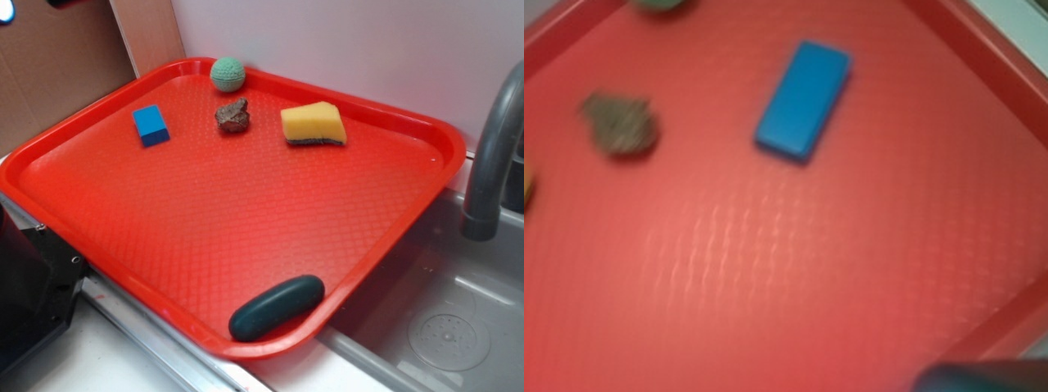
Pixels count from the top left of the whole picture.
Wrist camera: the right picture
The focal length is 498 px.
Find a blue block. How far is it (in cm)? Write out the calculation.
Position in the image: (805, 100)
Opposite edges: (777, 88), (831, 114)
Span in pixels = √((831 - 777)² + (114 - 88)²) = 60 px
Physical span ≈ 3.1 cm
Depth = focal length × physical span / span in pixels = 498 × 3.1 / 60 = 25.7 cm
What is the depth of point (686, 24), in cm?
28.7
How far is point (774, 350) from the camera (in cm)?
24.9
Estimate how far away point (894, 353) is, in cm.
24.2
